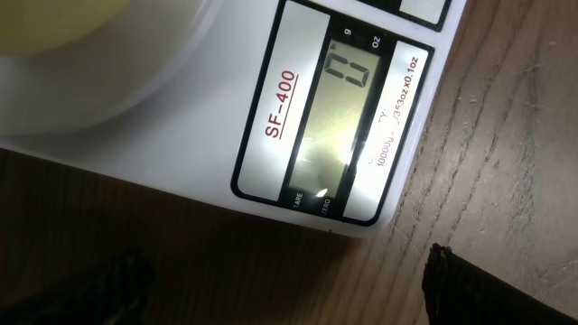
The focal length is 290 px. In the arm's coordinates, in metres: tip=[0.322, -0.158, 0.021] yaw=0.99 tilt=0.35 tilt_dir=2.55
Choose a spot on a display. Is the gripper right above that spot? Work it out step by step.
Display: pixel (349, 66)
Spot straight below the gripper: (288, 233)
Offset right in the picture ≈ 0.020 m
Offset up in the picture ≈ 0.066 m
Picture right, in the arm's axes = (cos(yaw), sin(yaw)) = (cos(0.99), sin(0.99)) = (0.549, 0.836)
Picture up, in the arm's axes = (-sin(yaw), cos(yaw)) = (-0.836, 0.549)
Move = offset right × picture right + offset up × picture up = 0.020 × (0.549, 0.836) + 0.066 × (-0.836, 0.549) = (-0.044, 0.053) m
New position = tip + move = (0.322, -0.158) + (-0.044, 0.053) = (0.278, -0.105) m
Length of the move = √((-0.044)² + 0.053²) = 0.069 m
Lined up (within 0.02 m)? 0.069 ≥ 0.02, so no
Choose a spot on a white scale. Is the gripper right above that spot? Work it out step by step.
White scale: pixel (274, 134)
Spot straight below the gripper: (288, 233)
Offset right in the picture ≈ -0.006 m
Offset up in the picture ≈ 0.043 m
Picture right, in the arm's axes = (cos(yaw), sin(yaw)) = (cos(0.99), sin(0.99)) = (0.549, 0.836)
Picture up, in the arm's axes = (-sin(yaw), cos(yaw)) = (-0.836, 0.549)
Move = offset right × picture right + offset up × picture up = -0.006 × (0.549, 0.836) + 0.043 × (-0.836, 0.549) = (-0.039, 0.019) m
New position = tip + move = (0.322, -0.158) + (-0.039, 0.019) = (0.283, -0.139) m
Length of the move = √((-0.039)² + 0.019²) = 0.043 m
Lined up (within 0.02 m)? 0.043 ≥ 0.02, so no
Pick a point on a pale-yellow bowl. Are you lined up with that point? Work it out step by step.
Pale-yellow bowl: pixel (42, 23)
Spot straight below the gripper: (288, 233)
Offset right in the picture ≈ -0.065 m
Offset up in the picture ≈ 0.071 m
Picture right, in the arm's axes = (cos(yaw), sin(yaw)) = (cos(0.99), sin(0.99)) = (0.549, 0.836)
Picture up, in the arm's axes = (-sin(yaw), cos(yaw)) = (-0.836, 0.549)
Move = offset right × picture right + offset up × picture up = -0.065 × (0.549, 0.836) + 0.071 × (-0.836, 0.549) = (-0.095, -0.015) m
New position = tip + move = (0.322, -0.158) + (-0.095, -0.015) = (0.227, -0.173) m
Length of the move = √((-0.095)² + (-0.015)²) = 0.096 m
Lined up (within 0.02 m)? 0.096 ≥ 0.02, so no
